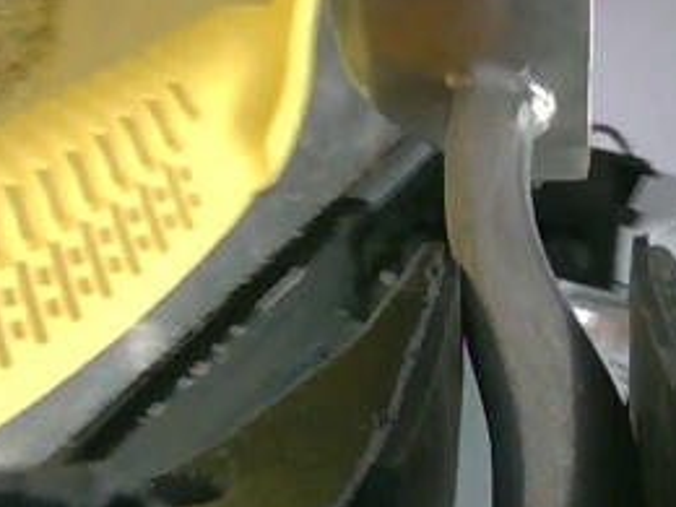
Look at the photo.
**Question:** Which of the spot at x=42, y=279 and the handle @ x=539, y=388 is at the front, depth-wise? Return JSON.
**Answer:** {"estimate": "handle @ x=539, y=388"}

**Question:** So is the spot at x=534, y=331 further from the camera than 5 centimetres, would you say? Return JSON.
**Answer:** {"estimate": true}

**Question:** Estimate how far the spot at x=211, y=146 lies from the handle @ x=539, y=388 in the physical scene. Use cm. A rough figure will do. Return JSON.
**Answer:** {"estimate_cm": 28}

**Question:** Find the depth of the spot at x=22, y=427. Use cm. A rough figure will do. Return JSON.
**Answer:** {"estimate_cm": 48}

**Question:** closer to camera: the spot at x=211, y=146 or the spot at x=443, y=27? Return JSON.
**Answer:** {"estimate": "spot at x=443, y=27"}

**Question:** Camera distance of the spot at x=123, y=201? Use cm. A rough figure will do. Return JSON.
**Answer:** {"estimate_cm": 36}

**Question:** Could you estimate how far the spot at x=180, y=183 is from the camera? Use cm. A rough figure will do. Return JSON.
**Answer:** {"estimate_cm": 38}

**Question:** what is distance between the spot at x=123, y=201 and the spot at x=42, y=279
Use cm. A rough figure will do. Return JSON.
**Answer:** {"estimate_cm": 4}

